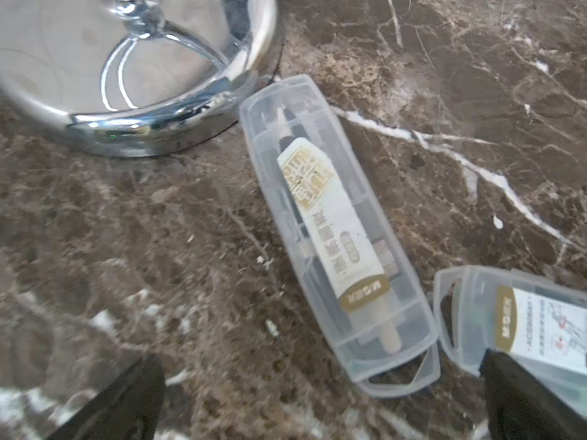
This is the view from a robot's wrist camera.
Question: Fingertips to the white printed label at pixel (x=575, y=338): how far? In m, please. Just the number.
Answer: 0.111

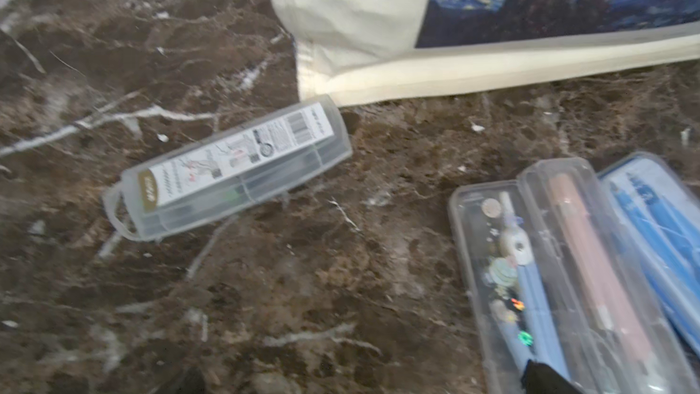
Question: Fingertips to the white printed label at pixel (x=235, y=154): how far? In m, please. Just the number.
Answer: 0.136

